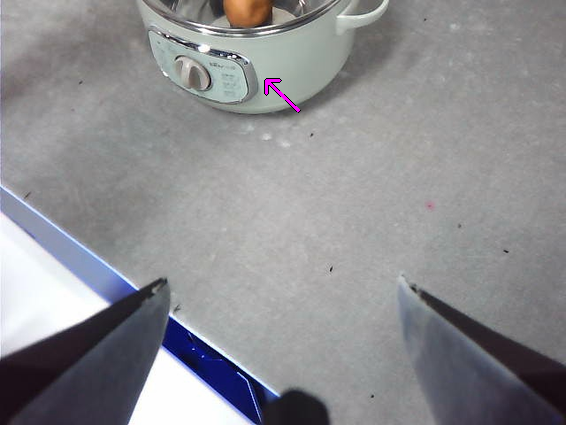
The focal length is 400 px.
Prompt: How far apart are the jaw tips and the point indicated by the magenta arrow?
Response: Approximately 32.4 centimetres

